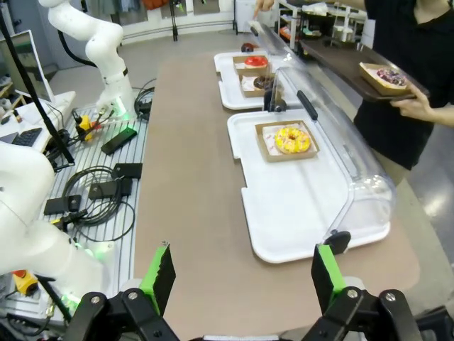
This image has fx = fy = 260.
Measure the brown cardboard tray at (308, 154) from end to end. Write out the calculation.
True size ≈ 15.5 cm
Edges: (258, 143), (314, 138)
Size in pixels = √((314 − 258)² + (143 − 138)²) = 56 px
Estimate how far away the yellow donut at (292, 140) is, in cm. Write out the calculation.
True size ≈ 9.2 cm
Edges: (275, 141), (309, 138)
Size in pixels = √((309 − 275)² + (141 − 138)²) = 34 px
Depth = focal length × true size / size in pixels = 260 × 9.2 / 34 = 70.4 cm
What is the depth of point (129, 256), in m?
0.64
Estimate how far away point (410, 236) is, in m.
1.40
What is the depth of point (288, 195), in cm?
56.5
